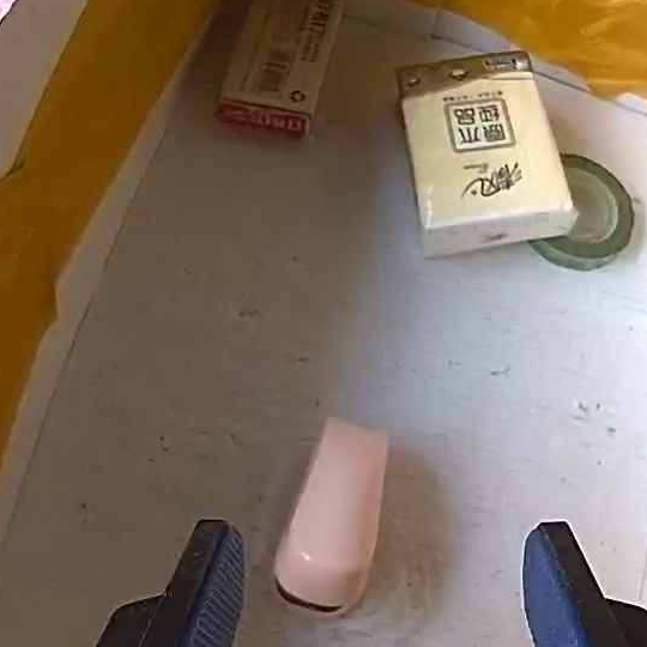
The estimated width of the small box at (489, 179) is 5.2 cm.
The camera sees the tape roll at a depth of 27.7 cm.
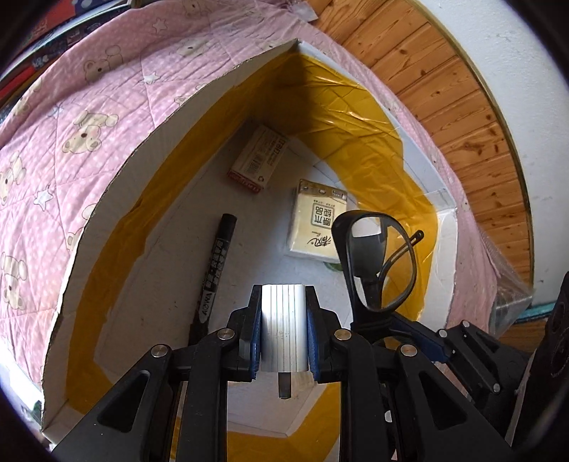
The camera sees the small box at (253, 167) at a depth of 19.8 cm.
